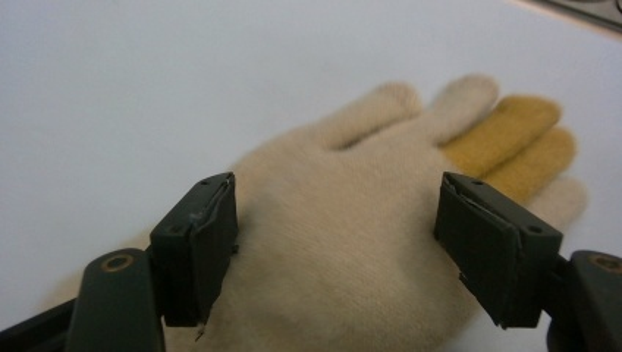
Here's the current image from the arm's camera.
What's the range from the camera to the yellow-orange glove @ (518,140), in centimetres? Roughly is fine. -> About 14 centimeters
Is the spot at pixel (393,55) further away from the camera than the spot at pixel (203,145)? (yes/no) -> Yes
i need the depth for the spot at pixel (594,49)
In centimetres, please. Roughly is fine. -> About 19 centimeters
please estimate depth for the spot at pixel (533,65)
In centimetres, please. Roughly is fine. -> About 18 centimeters
